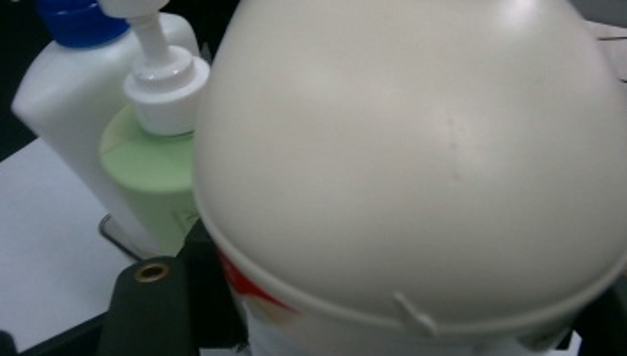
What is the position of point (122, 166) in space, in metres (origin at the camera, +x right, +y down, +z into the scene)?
(-0.081, -0.005, 0.166)

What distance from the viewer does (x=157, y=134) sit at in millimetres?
168

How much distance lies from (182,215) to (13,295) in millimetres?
273

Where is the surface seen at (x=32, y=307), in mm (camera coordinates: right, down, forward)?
(-232, 107, 329)

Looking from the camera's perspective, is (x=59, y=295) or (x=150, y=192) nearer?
(x=150, y=192)

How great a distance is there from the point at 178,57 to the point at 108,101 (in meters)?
0.061

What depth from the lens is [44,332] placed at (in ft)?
1.032

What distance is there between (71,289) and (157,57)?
27.3 cm

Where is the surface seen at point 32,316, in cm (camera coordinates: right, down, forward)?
(-22.9, 11.3, 32.4)

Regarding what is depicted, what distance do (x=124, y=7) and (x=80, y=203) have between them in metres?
0.322

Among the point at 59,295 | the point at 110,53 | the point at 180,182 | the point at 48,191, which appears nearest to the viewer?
the point at 180,182

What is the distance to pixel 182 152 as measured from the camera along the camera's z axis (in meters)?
0.164

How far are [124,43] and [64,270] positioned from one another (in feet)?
0.822

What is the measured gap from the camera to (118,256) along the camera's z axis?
13.97 inches

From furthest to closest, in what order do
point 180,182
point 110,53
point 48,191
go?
point 48,191 → point 110,53 → point 180,182

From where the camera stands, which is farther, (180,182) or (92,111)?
(92,111)

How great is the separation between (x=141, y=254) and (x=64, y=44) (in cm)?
13.9

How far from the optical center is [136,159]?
0.546 ft

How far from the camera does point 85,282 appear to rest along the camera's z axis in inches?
13.40

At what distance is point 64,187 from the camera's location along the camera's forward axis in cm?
41.6

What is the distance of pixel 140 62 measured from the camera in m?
0.160

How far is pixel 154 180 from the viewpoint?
0.523ft
